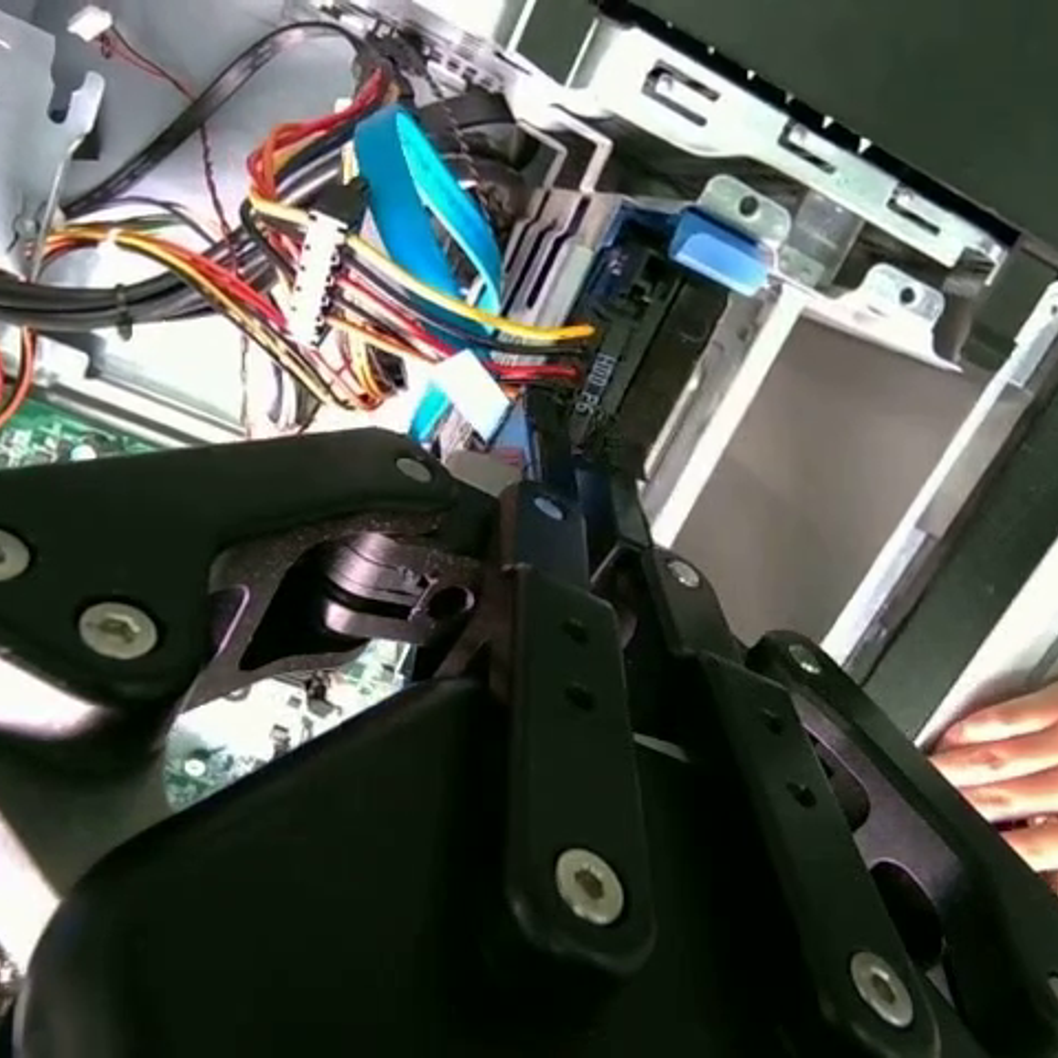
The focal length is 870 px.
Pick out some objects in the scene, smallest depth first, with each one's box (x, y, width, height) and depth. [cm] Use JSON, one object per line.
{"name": "silver metal bracket", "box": [564, 20, 439, 247], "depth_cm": 13.6}
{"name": "blue plastic latch", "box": [670, 212, 99, 83], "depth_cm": 15.3}
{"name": "silver metal bracket", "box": [697, 174, 94, 75], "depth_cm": 15.4}
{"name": "black cable", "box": [64, 20, 304, 198], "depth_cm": 27.2}

